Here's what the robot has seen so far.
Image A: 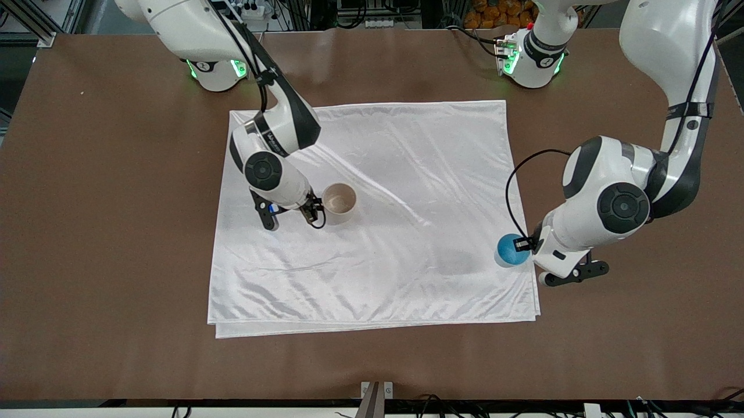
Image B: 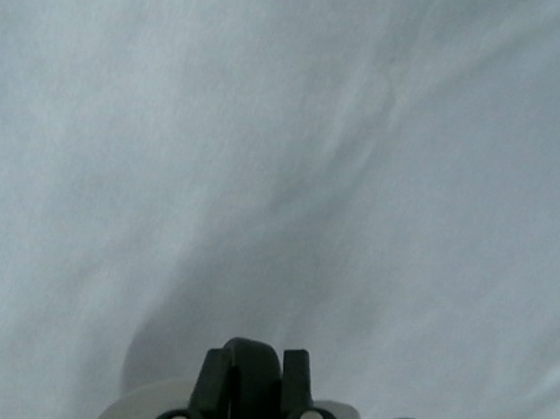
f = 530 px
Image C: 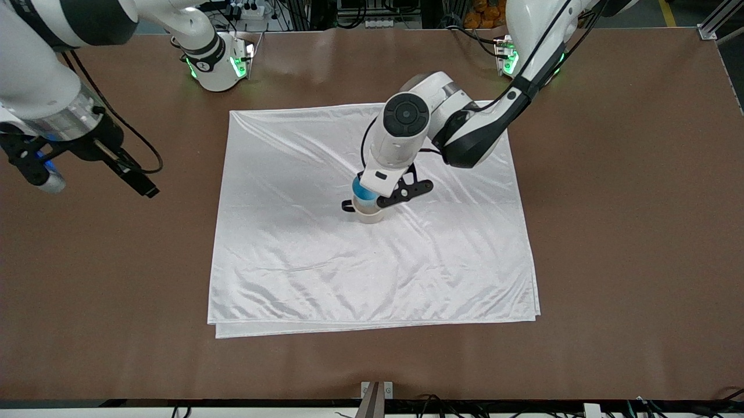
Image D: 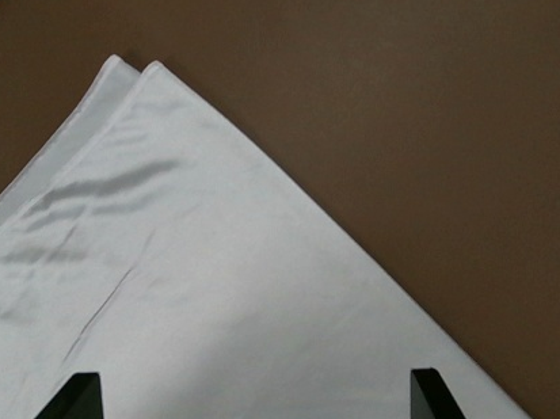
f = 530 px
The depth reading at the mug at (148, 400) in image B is 19cm.
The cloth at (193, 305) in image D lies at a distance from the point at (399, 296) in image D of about 23cm.
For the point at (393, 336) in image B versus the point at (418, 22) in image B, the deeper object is the point at (393, 336) in image B.
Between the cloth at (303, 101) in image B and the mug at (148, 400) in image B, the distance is 13cm.
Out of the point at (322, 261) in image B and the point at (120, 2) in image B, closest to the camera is the point at (120, 2) in image B.
